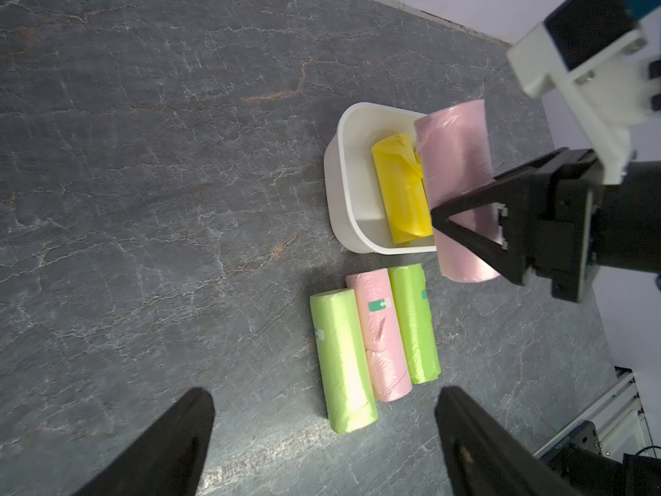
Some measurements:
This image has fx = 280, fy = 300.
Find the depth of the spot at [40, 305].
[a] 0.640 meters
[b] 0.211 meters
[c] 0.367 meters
b
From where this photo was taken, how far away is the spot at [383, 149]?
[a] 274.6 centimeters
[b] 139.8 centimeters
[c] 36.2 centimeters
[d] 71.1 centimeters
c
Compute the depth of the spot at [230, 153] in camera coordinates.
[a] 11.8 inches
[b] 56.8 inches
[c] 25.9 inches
a
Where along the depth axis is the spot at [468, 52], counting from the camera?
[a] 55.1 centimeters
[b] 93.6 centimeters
a
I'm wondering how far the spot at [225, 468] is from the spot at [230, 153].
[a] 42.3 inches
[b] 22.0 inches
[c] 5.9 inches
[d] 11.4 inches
d
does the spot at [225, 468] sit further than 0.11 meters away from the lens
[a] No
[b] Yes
b
